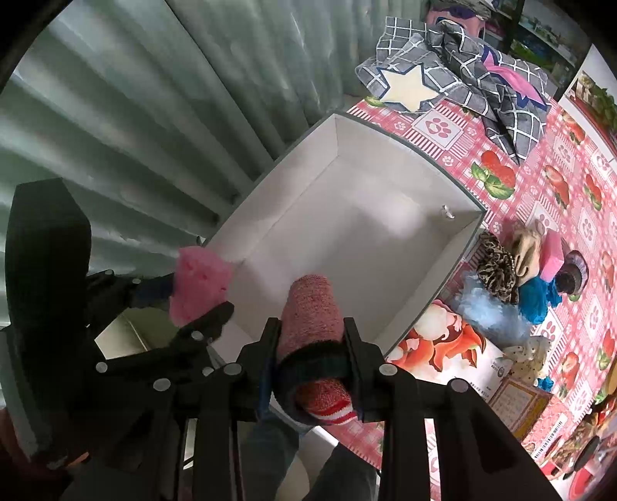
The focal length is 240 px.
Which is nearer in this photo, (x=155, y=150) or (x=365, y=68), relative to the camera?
(x=365, y=68)

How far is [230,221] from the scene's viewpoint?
0.770 ft

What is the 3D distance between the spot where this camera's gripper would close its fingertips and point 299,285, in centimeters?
2.5

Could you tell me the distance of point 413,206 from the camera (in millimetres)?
289

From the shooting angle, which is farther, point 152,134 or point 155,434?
point 152,134

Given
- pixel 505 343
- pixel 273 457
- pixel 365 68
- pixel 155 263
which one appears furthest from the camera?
pixel 155 263

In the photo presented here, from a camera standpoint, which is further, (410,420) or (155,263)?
(155,263)

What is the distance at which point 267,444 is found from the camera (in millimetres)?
378

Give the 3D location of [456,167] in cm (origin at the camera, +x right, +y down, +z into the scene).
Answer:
(21.9, -14.5, 28.9)

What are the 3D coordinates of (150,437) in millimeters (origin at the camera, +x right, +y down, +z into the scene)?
(-45, 49, 41)

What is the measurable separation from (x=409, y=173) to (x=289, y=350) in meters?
0.244

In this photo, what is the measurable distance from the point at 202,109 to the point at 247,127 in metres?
0.180

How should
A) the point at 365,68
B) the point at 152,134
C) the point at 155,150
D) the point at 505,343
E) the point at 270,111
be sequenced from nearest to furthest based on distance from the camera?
the point at 505,343, the point at 365,68, the point at 152,134, the point at 155,150, the point at 270,111

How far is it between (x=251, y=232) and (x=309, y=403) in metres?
0.235

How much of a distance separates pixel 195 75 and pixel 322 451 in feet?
4.195

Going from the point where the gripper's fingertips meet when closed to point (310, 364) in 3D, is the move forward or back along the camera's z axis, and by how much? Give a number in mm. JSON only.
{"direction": "back", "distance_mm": 44}

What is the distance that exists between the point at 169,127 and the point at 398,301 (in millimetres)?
644

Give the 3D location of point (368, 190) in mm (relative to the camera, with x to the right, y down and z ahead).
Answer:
(77, -99, 305)

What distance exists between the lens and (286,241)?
0.315m

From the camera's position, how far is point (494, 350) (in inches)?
7.53

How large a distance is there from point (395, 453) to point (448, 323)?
204mm

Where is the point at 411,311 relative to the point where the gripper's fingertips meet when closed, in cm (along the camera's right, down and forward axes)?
(9.8, 1.1, 8.8)

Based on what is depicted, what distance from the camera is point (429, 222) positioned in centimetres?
28.3

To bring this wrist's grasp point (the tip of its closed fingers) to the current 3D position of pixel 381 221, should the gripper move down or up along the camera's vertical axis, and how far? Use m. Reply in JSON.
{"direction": "up", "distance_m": 0.091}

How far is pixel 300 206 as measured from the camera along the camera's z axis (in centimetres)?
31.9

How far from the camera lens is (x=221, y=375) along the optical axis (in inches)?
2.79

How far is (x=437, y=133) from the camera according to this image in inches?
11.83
